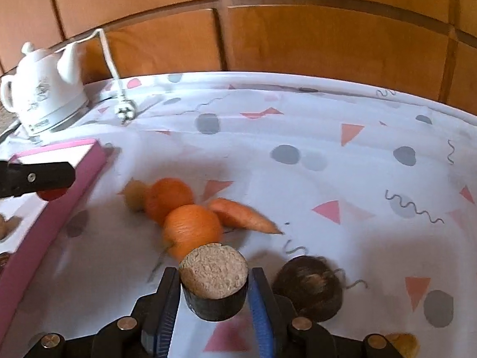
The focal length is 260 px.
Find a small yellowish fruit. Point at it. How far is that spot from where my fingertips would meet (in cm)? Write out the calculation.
Where the fingertips would meet: pixel (215, 276), depth ~ 12.9 cm
Small yellowish fruit: pixel (135, 196), depth ~ 21.3 cm
Ahead = object depth - fingertip depth = 21.3 - 12.9 = 8.4 cm
Right of the fingertips ~ -6.7 cm
Down from the fingertips ~ -4.4 cm
Straight-line distance = sqrt(ahead**2 + right**2 + down**2) = sqrt(8.4**2 + (-6.7)**2 + (-4.4)**2) = 11.6 cm
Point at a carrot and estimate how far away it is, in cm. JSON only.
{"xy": [244, 217], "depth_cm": 19.2}
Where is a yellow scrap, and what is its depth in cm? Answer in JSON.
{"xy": [403, 345], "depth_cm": 9.5}
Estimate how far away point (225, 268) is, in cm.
12.2
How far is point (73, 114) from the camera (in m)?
0.427
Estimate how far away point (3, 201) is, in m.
0.275
